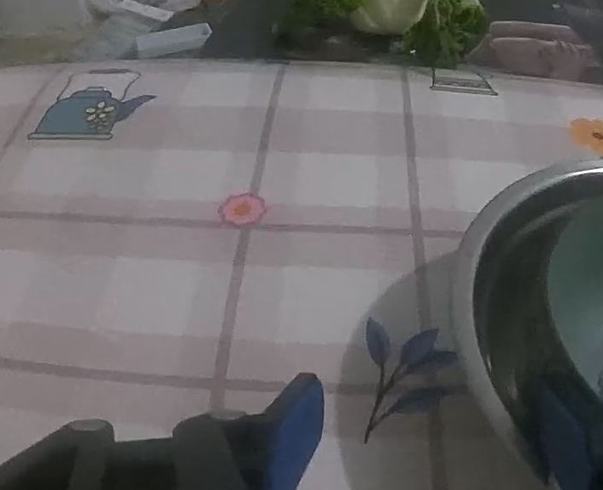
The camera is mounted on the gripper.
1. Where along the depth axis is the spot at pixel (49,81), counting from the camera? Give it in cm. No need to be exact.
Close to 37 centimeters.
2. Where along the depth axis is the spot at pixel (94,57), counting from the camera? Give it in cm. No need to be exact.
Close to 138 centimeters.
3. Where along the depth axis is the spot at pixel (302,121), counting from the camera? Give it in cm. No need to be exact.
Close to 33 centimeters.
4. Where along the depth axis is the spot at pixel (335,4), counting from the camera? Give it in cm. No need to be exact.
Close to 47 centimeters.
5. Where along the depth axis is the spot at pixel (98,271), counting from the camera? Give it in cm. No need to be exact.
Close to 26 centimeters.
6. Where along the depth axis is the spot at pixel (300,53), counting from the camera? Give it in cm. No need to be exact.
Close to 50 centimeters.
